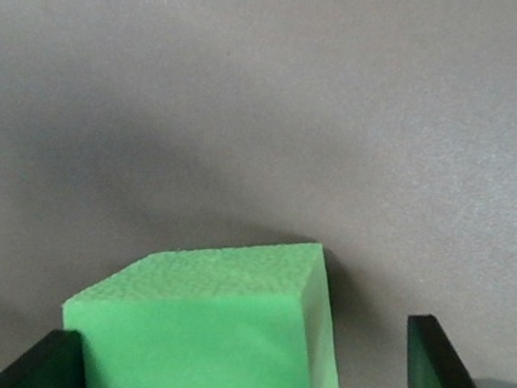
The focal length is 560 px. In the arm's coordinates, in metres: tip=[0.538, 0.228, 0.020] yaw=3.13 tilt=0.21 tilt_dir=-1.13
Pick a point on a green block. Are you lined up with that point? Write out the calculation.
Green block: at (201, 365)
Spot straight below the gripper: (246, 325)
Offset right in the image ≈ -0.006 m
Offset up in the image ≈ 0.000 m
Image right, in the arm's axes = (cos(yaw), sin(yaw)) = (cos(3.13), sin(3.13)) = (-1.000, 0.012)
Image up, in the arm's axes = (-sin(yaw), cos(yaw)) = (-0.012, -1.000)
Move = offset right × image right + offset up × image up = -0.006 × (-1.000, 0.012) + 0.000 × (-0.012, -1.000) = (0.006, 0.000) m
Target = tip + move = (0.538, 0.228) + (0.006, 0.000) = (0.544, 0.228) m
Length of the move = √(0.006² + 0.000²) = 0.006 m
Lined up (within 0.02 m)? 0.006 < 0.02, so yes
